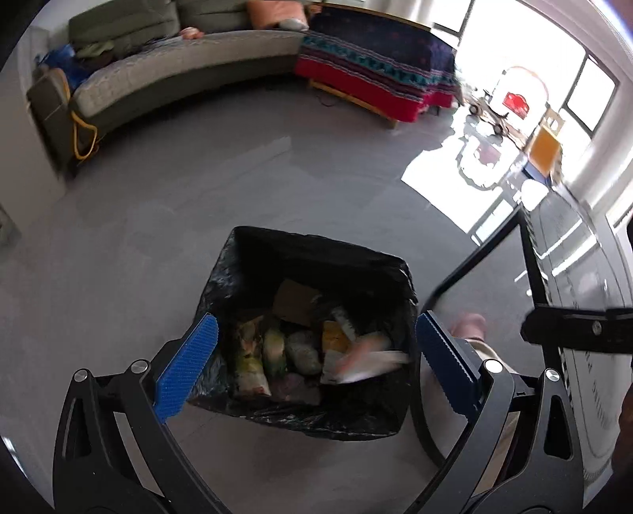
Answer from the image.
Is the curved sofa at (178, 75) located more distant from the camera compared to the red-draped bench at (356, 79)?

No.

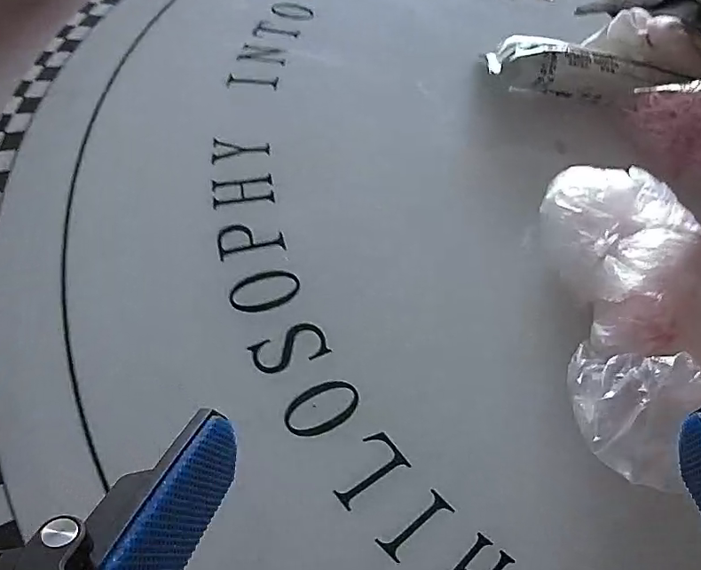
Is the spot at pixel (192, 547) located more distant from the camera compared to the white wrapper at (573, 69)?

No.

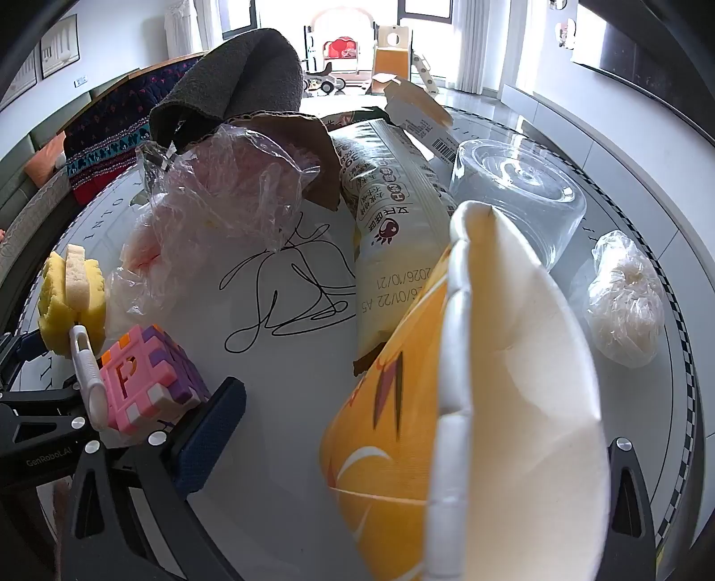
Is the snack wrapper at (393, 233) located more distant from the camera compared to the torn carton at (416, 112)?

No.

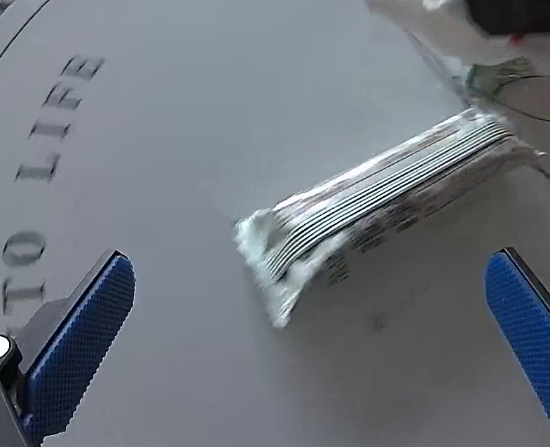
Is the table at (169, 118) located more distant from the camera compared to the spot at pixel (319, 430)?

Yes.

